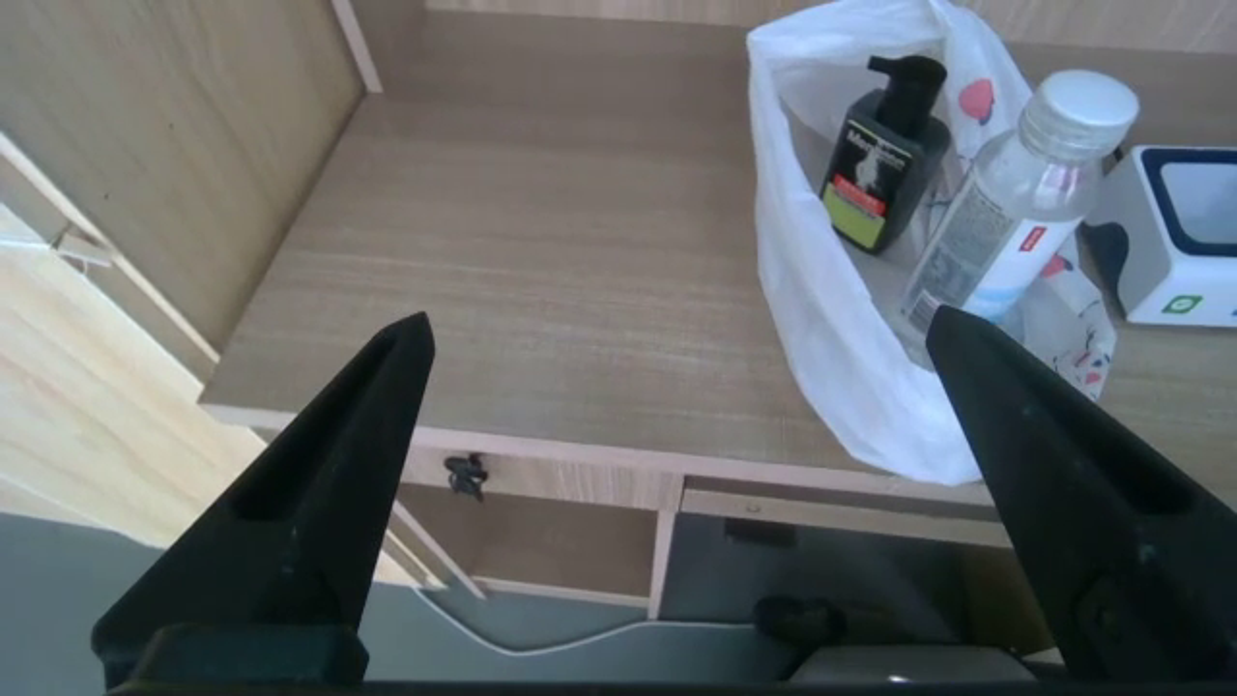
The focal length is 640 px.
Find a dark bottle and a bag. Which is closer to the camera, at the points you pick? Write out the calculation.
Dark bottle: pixel (891, 147), depth: about 41.3 cm
Bag: pixel (832, 287), depth: about 34.2 cm
Depths: 34.2 < 41.3
Closer to the camera: bag
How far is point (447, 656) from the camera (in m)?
1.002
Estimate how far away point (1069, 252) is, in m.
0.421
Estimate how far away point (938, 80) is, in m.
0.385
